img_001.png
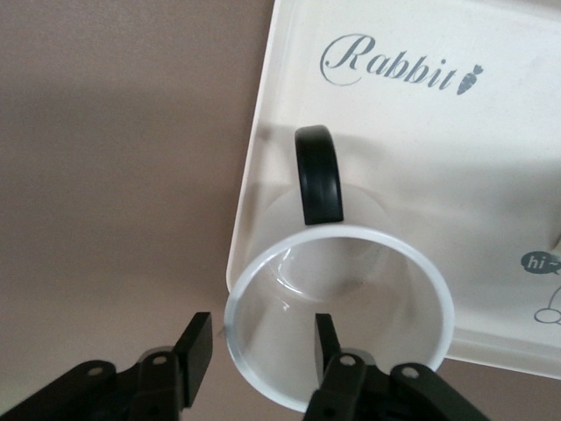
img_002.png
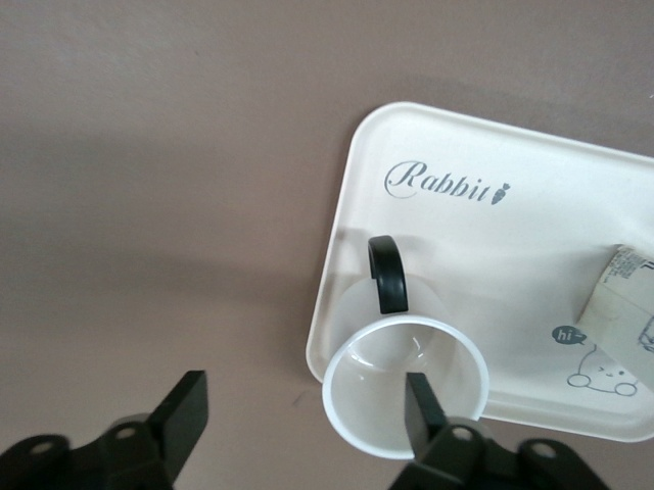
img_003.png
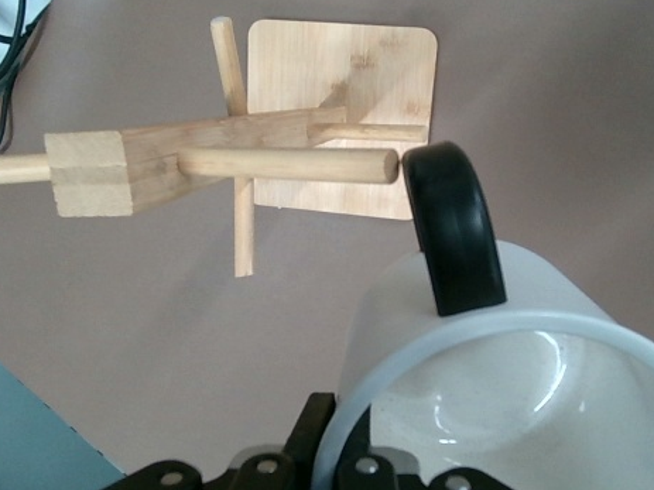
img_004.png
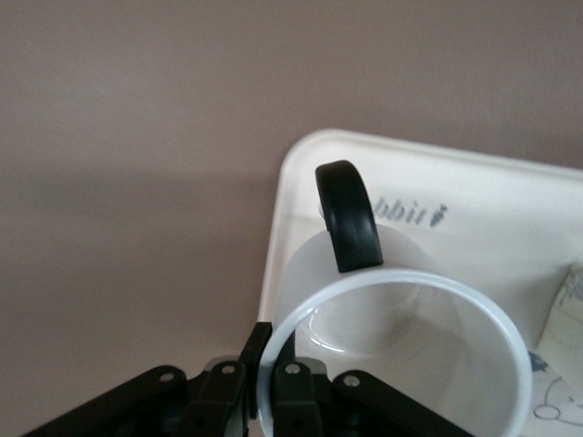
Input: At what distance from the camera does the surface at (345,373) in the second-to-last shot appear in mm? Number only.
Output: 138
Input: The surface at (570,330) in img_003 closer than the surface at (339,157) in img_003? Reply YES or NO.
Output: YES
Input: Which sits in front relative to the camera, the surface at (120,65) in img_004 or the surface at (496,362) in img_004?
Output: surface at (496,362) in img_004
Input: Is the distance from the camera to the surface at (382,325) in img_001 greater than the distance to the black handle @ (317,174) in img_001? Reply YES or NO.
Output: YES
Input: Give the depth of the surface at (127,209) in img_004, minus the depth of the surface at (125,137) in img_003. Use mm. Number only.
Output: 103
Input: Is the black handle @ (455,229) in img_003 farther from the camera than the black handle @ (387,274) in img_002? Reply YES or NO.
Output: NO
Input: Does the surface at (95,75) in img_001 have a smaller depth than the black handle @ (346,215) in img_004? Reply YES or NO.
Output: NO
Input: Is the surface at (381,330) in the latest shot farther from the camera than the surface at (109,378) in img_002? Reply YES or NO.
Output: NO
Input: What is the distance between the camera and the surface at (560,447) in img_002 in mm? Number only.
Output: 100
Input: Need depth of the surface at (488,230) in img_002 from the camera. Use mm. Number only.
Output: 288
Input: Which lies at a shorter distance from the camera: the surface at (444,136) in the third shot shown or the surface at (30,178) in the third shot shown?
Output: surface at (30,178) in the third shot shown
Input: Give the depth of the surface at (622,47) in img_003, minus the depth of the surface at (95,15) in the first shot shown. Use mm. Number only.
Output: 231
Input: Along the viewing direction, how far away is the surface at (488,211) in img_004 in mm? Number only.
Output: 243
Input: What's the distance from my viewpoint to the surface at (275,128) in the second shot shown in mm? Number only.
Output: 271
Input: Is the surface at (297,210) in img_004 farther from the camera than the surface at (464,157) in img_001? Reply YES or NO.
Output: YES
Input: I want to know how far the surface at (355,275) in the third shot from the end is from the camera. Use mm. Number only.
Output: 298
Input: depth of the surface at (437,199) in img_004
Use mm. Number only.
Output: 244
